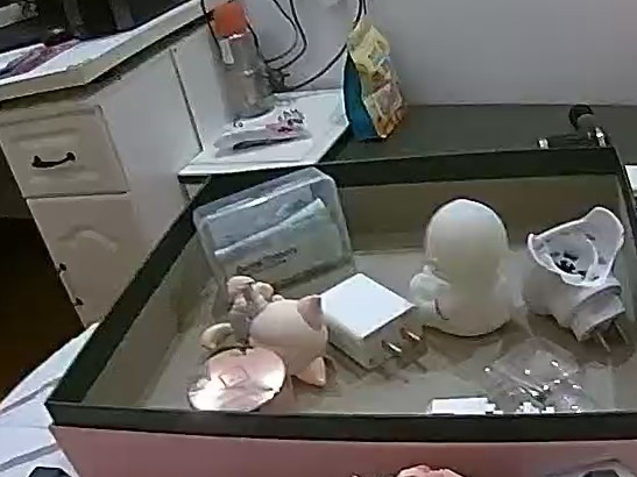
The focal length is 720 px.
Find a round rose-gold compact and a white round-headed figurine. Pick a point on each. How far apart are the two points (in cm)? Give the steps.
Round rose-gold compact: at (240, 378), depth ≈ 31.3 cm
White round-headed figurine: at (466, 294), depth ≈ 35.8 cm
Gap in the image plane ≈ 11.5 cm
Depth gap = 35.8 − 31.3 = 4.5 cm
Straight-line distance = √(gap in the image plane² + depth gap²) = √(11.5² + 4.5²) = 12.3 cm
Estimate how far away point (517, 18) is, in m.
1.335
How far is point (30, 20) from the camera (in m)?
1.663
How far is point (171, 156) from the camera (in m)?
1.398
